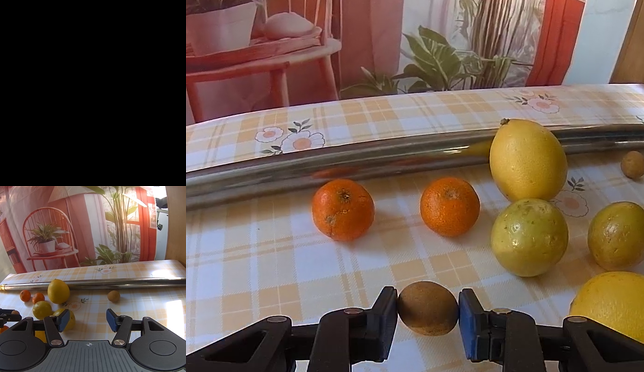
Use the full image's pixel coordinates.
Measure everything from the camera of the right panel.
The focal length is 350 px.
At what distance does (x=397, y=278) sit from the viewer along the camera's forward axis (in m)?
0.195

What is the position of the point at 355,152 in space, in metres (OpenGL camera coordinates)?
(-0.041, 0.023, -0.236)

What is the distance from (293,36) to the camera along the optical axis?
1.785ft

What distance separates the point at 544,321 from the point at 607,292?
0.158ft

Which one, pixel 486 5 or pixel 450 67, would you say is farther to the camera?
pixel 450 67

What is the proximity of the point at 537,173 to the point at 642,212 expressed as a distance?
0.255 ft

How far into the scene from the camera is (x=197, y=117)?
584 millimetres

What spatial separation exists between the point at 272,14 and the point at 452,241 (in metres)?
0.514

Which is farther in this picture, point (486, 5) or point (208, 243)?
point (486, 5)

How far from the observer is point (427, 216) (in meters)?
0.212

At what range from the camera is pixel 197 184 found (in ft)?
0.686

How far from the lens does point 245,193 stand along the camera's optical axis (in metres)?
0.221

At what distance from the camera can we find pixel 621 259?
0.620 ft

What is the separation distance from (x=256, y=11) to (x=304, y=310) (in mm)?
528

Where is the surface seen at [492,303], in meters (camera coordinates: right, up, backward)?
(0.044, -0.066, -0.187)

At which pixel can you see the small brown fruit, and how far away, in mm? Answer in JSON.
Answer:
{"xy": [428, 308], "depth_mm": 131}

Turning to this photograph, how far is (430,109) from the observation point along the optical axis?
345 mm
